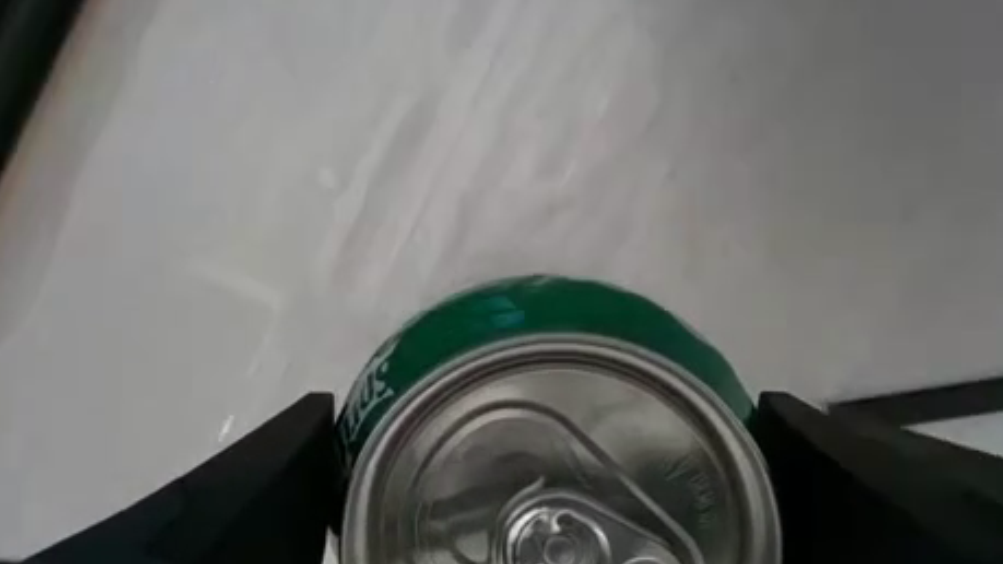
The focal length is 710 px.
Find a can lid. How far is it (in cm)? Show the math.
Pixel: (560, 545)
Edges: (346, 513), (774, 513)
Apparent span = 774 − 346 = 428 px
Actual span ≈ 5.2 cm
Distance from the camera = focal length × actual span ÷ apparent span = 710 × 5.2 ÷ 428 = 8.6 cm
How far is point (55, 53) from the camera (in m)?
0.24
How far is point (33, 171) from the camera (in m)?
0.25
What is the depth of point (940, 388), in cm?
22.7
